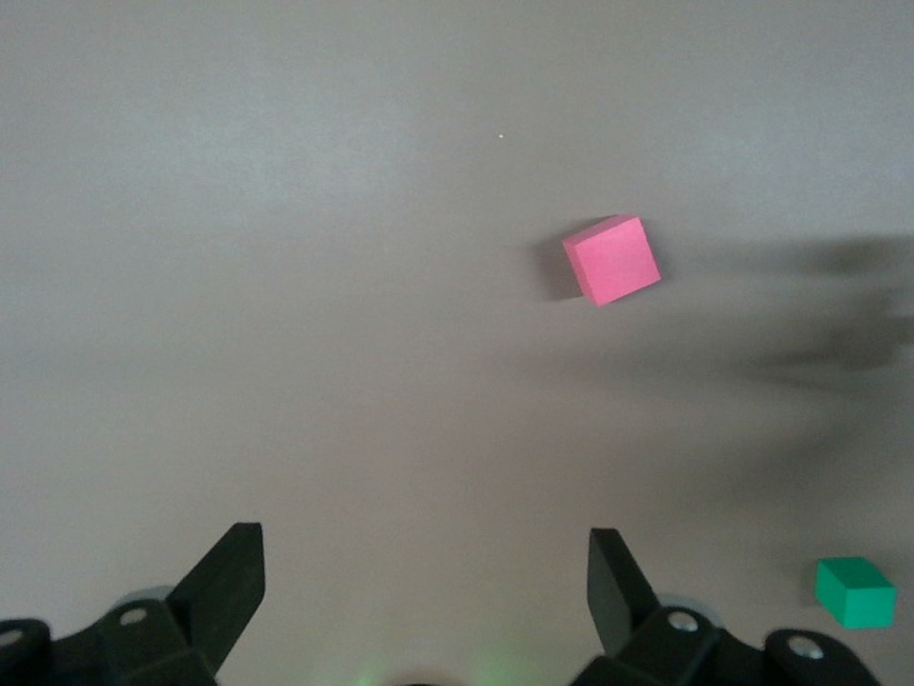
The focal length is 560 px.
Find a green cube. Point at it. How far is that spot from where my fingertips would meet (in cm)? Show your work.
Where the fingertips would meet: at (426, 558), depth ≈ 16.4 cm
Green cube: at (854, 592), depth ≈ 57.0 cm
Ahead = object depth − fingertip depth = 57.0 − 16.4 = 40.6 cm
Right of the fingertips ≈ 41.9 cm
Down from the fingertips ≈ 19.0 cm
Total distance = √(ahead² + right² + down²) = √(40.6² + 41.9² + 19.0²) = 61.4 cm
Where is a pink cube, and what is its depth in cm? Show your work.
Location: (610, 256)
Edges: (576, 274), (647, 243)
Size in the image = √((647 − 576)² + (274 − 243)²) = 77 px
Physical size ≈ 6.5 cm
Depth = focal length × physical size / size in the image = 560 × 6.5 / 77 = 47.3 cm
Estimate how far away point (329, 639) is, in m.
0.657
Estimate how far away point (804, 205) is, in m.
0.518
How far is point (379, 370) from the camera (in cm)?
56.7
